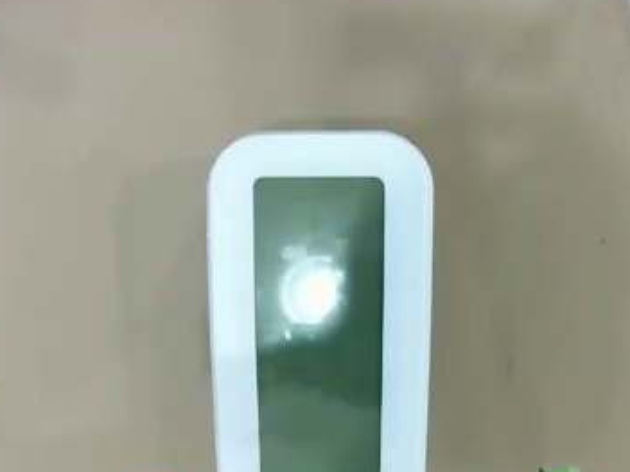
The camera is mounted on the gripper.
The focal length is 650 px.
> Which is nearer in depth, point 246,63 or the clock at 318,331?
The clock at 318,331
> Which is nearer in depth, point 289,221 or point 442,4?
Point 289,221
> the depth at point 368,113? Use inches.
9.5 inches
